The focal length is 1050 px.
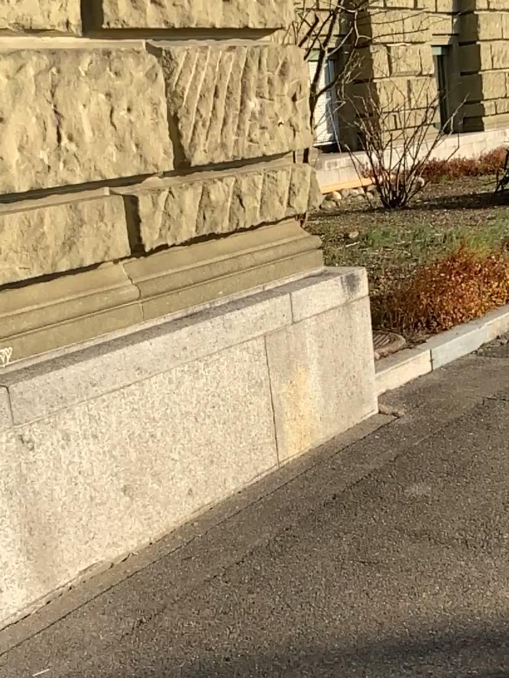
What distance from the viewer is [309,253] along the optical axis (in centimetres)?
459

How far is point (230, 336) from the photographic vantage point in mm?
4020

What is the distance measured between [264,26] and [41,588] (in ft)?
7.86

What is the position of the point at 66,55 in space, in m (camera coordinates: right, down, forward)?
(-0.62, -0.94, 3.51)

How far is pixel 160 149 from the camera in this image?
153 inches

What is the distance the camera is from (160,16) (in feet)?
12.6

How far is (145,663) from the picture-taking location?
292cm

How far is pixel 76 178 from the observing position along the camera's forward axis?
141 inches

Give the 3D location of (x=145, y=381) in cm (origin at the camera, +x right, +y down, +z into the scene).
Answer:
(-38, 15, 368)

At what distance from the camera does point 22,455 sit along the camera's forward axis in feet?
10.7

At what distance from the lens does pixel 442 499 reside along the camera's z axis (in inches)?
150

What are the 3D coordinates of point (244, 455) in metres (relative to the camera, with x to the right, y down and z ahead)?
(-0.04, 0.46, 4.18)

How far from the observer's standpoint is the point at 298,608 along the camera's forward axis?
10.3ft
